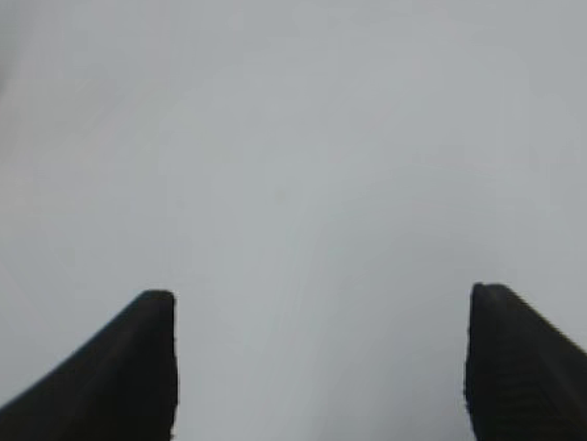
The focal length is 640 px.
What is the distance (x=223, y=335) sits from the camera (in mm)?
388

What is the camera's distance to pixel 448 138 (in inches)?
18.35

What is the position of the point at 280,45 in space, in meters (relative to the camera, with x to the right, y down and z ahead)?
(-0.010, -0.146, 0.536)

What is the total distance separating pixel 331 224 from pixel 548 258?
141 mm

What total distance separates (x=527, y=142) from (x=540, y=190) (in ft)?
0.142

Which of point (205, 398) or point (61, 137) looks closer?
point (205, 398)

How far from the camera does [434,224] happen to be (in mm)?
424

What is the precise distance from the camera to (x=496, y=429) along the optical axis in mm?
104

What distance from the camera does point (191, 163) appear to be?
467 mm

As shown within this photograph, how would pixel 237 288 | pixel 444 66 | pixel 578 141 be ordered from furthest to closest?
pixel 444 66 > pixel 578 141 > pixel 237 288

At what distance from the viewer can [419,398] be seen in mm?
358

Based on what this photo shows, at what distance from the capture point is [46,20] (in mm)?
571

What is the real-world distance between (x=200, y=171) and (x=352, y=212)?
11.3cm

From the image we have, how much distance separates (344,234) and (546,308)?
0.133 meters

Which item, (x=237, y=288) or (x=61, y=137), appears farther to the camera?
(x=61, y=137)

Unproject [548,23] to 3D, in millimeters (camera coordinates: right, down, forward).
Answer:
(215, -167, 534)

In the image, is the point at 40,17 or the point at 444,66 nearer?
the point at 444,66

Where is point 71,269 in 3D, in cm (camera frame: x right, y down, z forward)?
(-14.0, 3.1, 42.1)

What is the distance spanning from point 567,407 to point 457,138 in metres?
0.405

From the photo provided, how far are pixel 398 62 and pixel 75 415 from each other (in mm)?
475

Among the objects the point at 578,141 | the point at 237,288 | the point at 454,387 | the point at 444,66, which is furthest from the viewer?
the point at 444,66

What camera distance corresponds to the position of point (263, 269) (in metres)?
0.412

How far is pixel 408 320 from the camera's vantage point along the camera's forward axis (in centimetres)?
38.5
